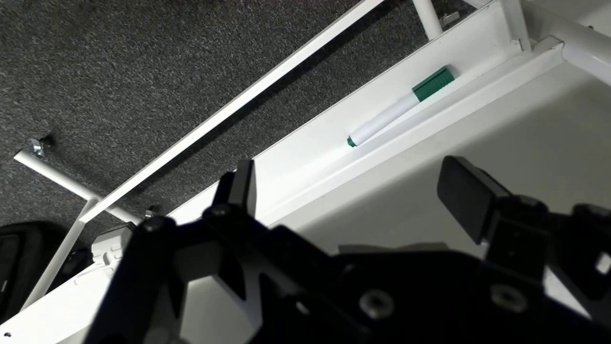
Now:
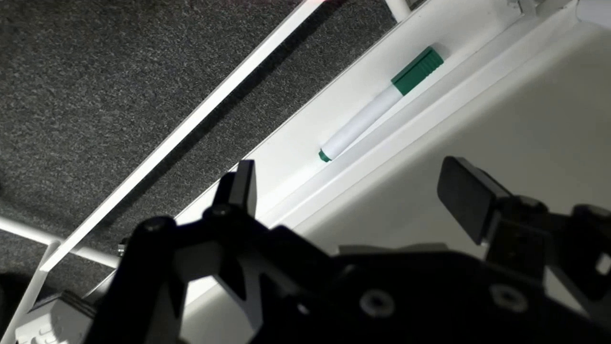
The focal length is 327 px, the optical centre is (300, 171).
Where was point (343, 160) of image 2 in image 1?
[366, 147]
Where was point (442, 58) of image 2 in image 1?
[454, 76]
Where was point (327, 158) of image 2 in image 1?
[354, 144]
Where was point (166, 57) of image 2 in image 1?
[216, 46]
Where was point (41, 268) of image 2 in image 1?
[80, 219]
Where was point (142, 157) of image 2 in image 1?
[181, 134]
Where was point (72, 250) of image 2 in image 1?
[107, 209]
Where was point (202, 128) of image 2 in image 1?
[237, 115]
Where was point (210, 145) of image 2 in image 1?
[242, 130]
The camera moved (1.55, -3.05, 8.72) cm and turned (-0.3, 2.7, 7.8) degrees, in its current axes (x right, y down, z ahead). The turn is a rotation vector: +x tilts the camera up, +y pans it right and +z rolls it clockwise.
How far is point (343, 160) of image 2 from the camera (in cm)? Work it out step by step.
Same point in image 1: (366, 147)
Lens distortion: small
Corrected for the turn = (366, 147) rotated by (0.3, -2.7, -7.8) degrees = (346, 138)
Parallax in y = 138 - 160 = -22 px
Pixels from centre = 138 - 171 = -33 px
Depth = (focal length * move down - pixels from centre * move ahead) / parallax = (327 * (-3.05) - (-33) * 8.72) / (-22) = (-997.35 - (-287.76)) / (-22) = -709.59 / (-22) = 32.3 cm
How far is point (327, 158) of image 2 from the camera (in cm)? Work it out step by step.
Same point in image 1: (354, 144)
Lens distortion: small
Corrected for the turn = (354, 144) rotated by (0.3, -2.7, -7.8) degrees = (334, 136)
Parallax in y = 136 - 158 = -22 px
Pixels from centre = 136 - 171 = -35 px
Depth = (focal length * move down - pixels from centre * move ahead) / parallax = (327 * (-3.05) - (-35) * 8.72) / (-22) = (-997.35 - (-305.2)) / (-22) = -692.15 / (-22) = 31.5 cm
